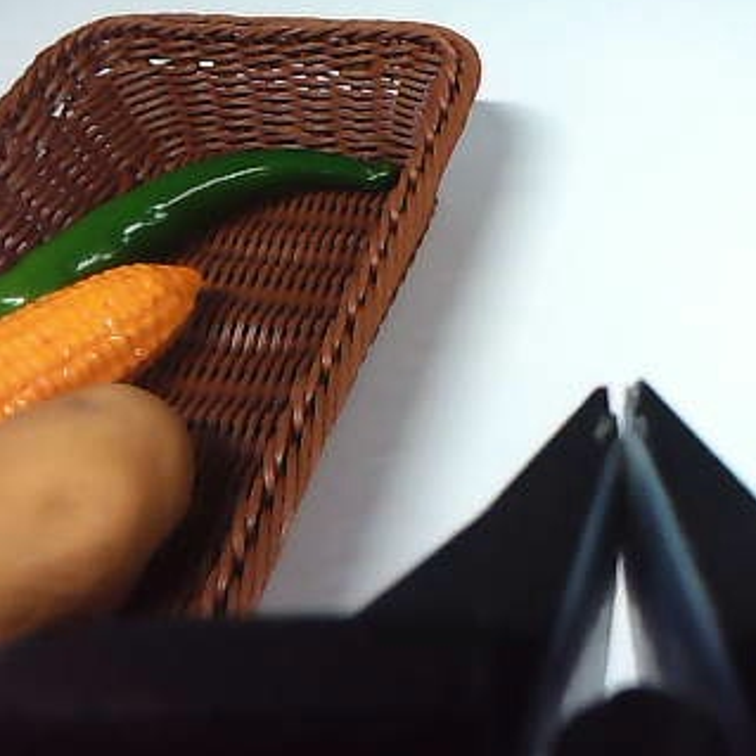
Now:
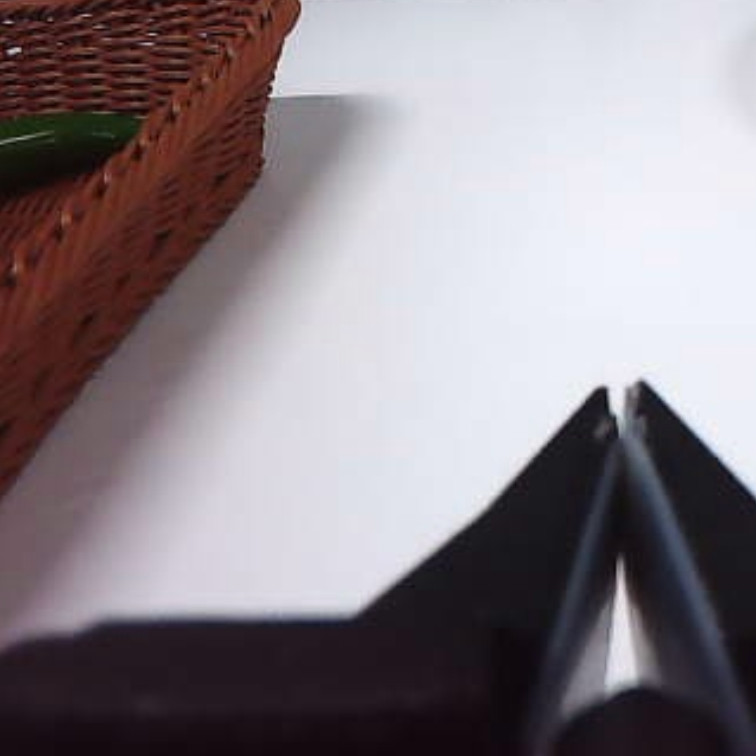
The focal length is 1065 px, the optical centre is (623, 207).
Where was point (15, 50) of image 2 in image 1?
[207, 64]
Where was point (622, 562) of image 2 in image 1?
on the gripper
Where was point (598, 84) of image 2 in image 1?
[740, 118]
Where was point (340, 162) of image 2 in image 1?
[503, 192]
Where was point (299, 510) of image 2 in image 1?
hidden
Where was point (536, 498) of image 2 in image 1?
on the gripper
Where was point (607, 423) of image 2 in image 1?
on the gripper
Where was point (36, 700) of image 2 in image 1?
on the gripper
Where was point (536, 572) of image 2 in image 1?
on the gripper
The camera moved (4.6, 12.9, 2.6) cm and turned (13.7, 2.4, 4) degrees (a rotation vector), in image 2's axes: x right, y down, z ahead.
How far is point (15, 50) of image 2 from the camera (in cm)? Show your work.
Match in image 1: (207, 64)
Lens distortion: small
With the camera's turn undone = (207, 64) rotated by (-13.7, -2.4, -4) degrees = (154, 351)
Parallax in y = 351 − 50 = 301 px
Pixels from centre = 351 − 207 = 144 px
Depth = (focal length × move down − pixels from centre × move ahead) / parallax = (1065 × 12.9 − 144 × 2.6) / 301 = (13738.5 − 374.4) / 301 = 13364.1 / 301 = 44.4 cm
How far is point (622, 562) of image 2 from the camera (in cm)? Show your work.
Match in image 1: it moves with the camera, so can't triangulate
Depth ≈ 12.0 cm
